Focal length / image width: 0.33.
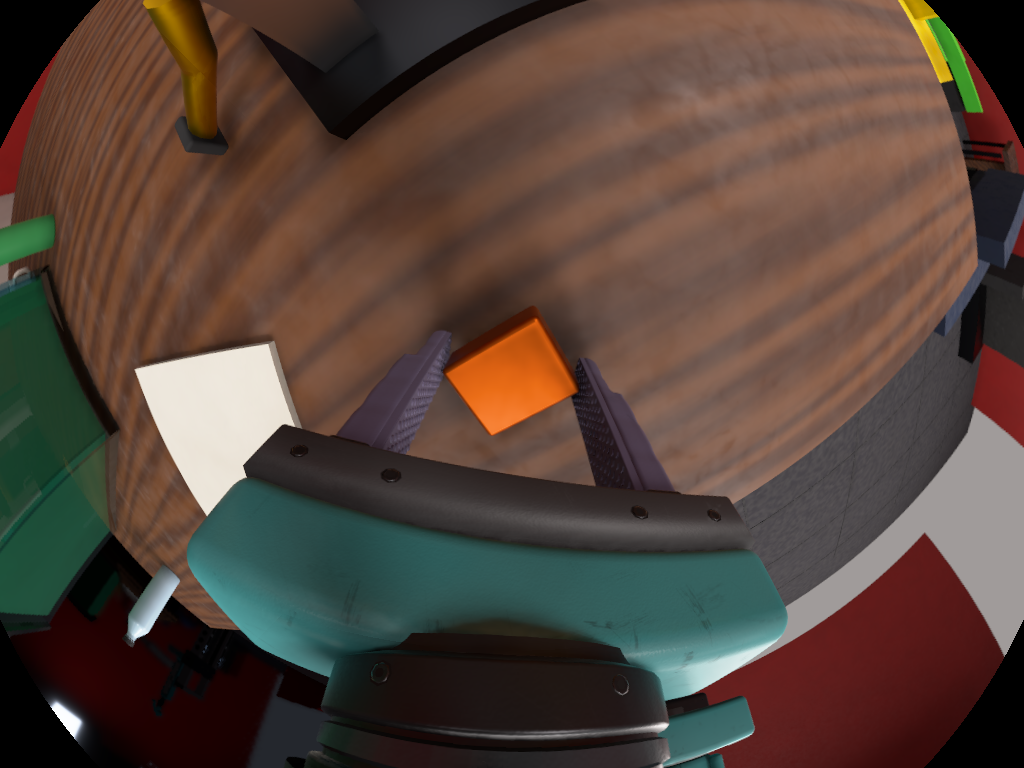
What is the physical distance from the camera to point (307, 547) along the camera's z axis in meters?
0.047

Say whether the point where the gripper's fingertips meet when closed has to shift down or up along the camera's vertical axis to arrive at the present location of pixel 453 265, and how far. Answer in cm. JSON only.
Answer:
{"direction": "up", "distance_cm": 5.8}

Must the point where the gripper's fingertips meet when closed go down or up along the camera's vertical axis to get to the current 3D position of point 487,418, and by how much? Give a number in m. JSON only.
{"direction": "down", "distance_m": 0.033}

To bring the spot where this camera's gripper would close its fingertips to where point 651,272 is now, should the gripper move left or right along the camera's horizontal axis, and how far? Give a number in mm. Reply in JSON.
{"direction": "right", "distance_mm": 86}

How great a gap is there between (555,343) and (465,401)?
0.192 ft

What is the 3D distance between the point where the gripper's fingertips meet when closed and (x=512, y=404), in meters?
0.033

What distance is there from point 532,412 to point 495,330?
0.050 m

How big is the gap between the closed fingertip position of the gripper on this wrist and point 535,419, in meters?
0.051

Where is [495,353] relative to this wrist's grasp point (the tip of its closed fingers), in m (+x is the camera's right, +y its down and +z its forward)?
(-0.009, -0.002, -0.034)

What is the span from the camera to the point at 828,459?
132.8 cm

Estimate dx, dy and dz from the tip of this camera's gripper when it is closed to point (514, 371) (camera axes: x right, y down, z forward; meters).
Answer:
(0.001, 0.007, -0.030)

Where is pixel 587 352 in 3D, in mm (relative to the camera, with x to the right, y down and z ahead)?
(49, -20, 215)

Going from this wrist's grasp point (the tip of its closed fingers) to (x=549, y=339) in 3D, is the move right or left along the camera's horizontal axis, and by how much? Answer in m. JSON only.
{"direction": "right", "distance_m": 0.019}

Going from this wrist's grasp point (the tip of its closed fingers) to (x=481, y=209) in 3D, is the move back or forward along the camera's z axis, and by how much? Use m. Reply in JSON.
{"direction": "back", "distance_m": 0.029}

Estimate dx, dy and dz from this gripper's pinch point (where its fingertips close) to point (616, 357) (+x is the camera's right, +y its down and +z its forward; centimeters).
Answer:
(6.8, -0.4, 0.8)

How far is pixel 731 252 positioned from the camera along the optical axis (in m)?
0.181

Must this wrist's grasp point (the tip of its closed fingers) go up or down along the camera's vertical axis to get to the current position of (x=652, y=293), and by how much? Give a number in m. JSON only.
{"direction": "up", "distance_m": 0.044}

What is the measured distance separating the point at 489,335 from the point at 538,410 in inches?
1.94

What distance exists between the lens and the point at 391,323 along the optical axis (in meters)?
0.209

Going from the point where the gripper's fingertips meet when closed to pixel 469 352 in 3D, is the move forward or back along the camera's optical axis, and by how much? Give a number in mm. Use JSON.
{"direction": "back", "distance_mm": 31}
